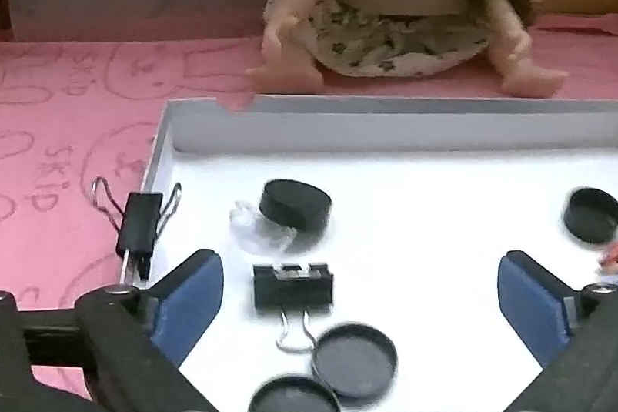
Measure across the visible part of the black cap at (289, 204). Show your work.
Real size ≈ 3.2 cm
Endpoints: (261, 196), (328, 215)
Apparent size = √((328 − 261)² + (215 − 196)²) = 70 px
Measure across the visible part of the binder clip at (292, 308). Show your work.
Real size ≈ 3.2 cm
Endpoints: (255, 308), (330, 308)
Apparent size = 330 − 255 = 75 px
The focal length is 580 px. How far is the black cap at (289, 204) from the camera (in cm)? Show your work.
Depth = focal length × real size / apparent size = 580 × 3.2 / 70 = 26.5 cm
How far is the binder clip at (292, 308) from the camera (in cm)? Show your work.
Depth = focal length × real size / apparent size = 580 × 3.2 / 75 = 24.7 cm
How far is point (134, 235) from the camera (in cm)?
21.4
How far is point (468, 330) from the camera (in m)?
0.235
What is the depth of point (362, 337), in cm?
22.1
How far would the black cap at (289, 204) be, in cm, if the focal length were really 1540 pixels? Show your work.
Depth = focal length × real size / apparent size = 1540 × 3.2 / 70 = 70.4 cm
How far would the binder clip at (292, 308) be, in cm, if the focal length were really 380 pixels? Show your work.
Depth = focal length × real size / apparent size = 380 × 3.2 / 75 = 16.2 cm
